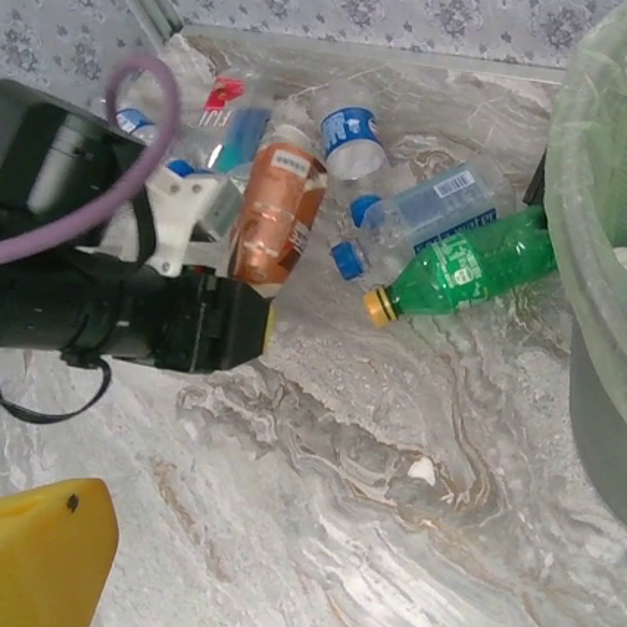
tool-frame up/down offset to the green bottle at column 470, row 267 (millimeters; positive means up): -104
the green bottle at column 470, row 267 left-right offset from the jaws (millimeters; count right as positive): +61
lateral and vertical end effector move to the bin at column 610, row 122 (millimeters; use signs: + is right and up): (+87, +33)
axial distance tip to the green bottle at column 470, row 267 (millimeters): 335
